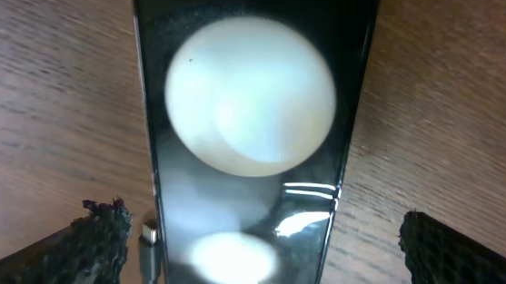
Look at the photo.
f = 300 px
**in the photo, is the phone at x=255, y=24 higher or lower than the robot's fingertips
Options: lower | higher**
higher

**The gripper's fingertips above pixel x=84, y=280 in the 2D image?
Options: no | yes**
yes

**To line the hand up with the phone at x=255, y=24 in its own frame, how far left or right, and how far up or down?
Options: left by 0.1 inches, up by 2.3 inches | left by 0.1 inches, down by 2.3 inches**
left by 0.1 inches, up by 2.3 inches

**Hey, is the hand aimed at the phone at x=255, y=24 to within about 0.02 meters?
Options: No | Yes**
No

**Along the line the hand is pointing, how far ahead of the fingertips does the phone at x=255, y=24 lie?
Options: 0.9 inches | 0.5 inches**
0.9 inches

